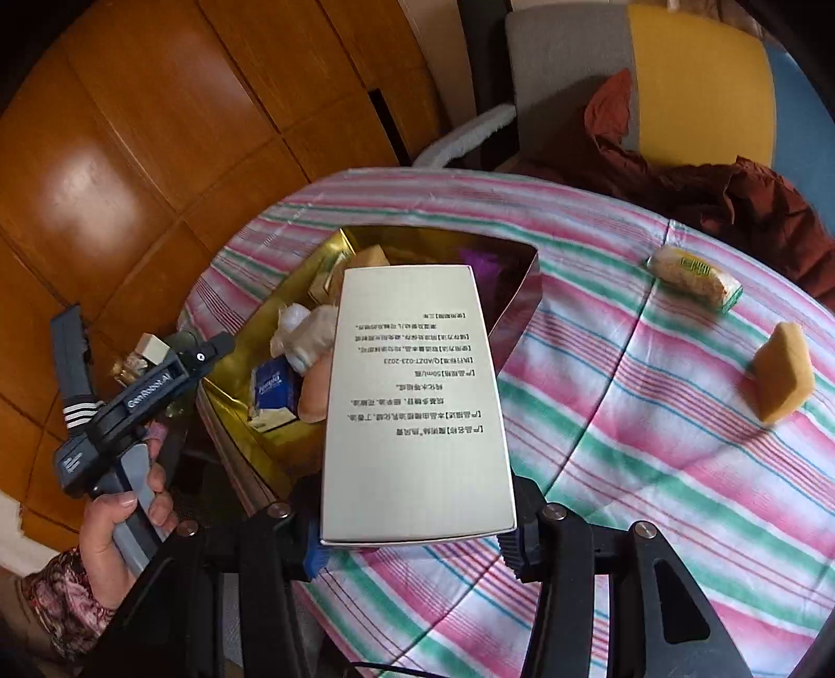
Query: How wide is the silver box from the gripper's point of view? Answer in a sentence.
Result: The true width of the silver box is 5.1cm.
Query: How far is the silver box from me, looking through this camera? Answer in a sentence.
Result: The camera's distance to the silver box comes out to 9.1cm.
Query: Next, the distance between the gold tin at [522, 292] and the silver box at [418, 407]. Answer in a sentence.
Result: The gold tin and the silver box sit about 17.3cm from each other.
